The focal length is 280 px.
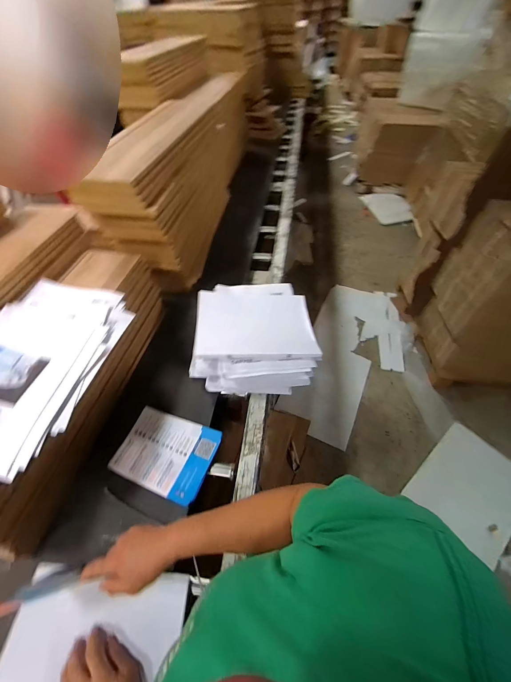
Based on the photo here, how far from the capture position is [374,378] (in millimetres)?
1720

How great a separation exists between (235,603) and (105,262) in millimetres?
783

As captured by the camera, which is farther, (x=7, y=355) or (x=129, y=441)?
(x=129, y=441)

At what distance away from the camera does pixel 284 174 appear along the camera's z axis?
5.637 ft

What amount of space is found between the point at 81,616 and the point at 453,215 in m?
2.000

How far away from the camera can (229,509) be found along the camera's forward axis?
0.409 m

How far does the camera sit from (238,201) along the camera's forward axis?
1.397 meters

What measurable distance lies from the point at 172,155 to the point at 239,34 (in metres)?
1.618

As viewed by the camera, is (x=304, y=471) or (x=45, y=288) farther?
(x=304, y=471)

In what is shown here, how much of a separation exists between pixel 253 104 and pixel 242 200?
90.9cm

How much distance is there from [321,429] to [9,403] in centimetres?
141.7

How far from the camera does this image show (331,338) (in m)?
2.054

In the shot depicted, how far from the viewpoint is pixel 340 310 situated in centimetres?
212.3

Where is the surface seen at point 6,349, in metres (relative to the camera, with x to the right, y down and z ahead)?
(-0.497, 0.016, 0.555)

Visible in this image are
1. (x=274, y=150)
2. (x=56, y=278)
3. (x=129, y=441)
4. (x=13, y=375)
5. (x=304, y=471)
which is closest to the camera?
(x=13, y=375)

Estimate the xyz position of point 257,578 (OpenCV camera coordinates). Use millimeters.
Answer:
(2, 207, 242)

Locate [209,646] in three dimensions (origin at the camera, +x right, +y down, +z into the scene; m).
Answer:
(-0.035, 0.230, 0.209)

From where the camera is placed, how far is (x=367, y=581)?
0.559 ft

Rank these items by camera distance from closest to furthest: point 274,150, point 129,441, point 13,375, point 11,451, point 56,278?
point 11,451
point 13,375
point 129,441
point 56,278
point 274,150

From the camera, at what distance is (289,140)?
2.047 metres

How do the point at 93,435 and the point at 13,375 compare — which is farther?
the point at 93,435

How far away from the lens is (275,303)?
77.3cm

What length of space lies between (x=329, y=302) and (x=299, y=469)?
1488mm
